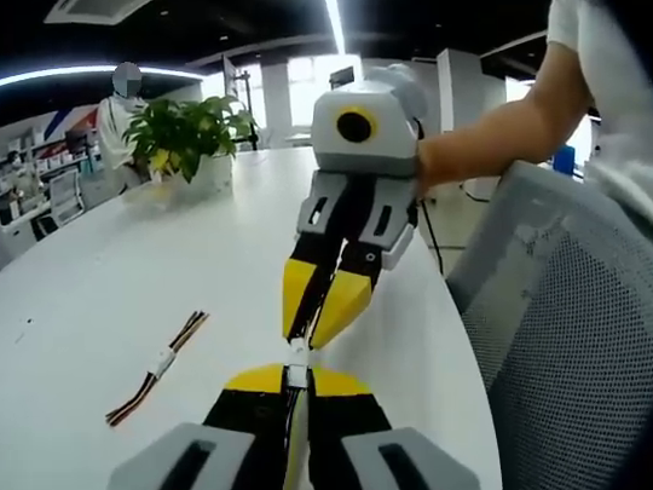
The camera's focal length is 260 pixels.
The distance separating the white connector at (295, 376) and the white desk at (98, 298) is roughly 343 millimeters.
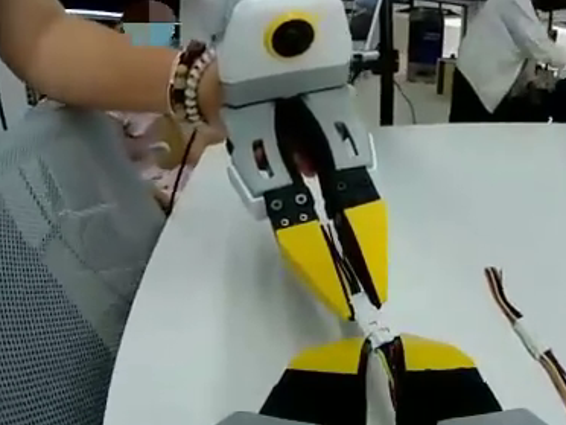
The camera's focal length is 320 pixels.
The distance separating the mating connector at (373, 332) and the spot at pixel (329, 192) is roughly 73 millimeters.
